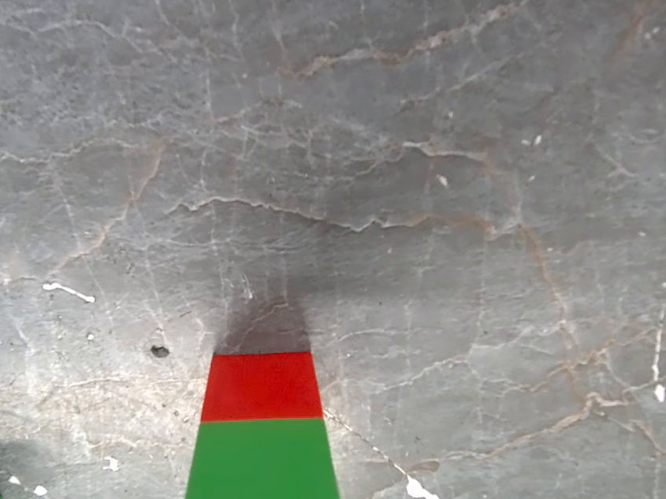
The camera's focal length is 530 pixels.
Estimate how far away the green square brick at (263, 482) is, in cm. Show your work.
Real span ≈ 3.2 cm
Endpoints: (186, 487), (335, 478)
Apparent span = sqrt((335 - 186)^2 + (487 - 478)^2) = 149 px
Depth = focal length * real span / apparent span = 530 * 3.2 / 149 = 11.4 cm
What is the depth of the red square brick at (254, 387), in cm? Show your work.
Real span ≈ 3.2 cm
Endpoints: (207, 389), (318, 385)
Apparent span = sqrt((318 - 207)^2 + (389 - 385)^2) = 111 px
Depth = focal length * real span / apparent span = 530 * 3.2 / 111 = 15.3 cm
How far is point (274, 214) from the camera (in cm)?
15.6
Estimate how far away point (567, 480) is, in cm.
18.8
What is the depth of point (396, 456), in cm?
18.4
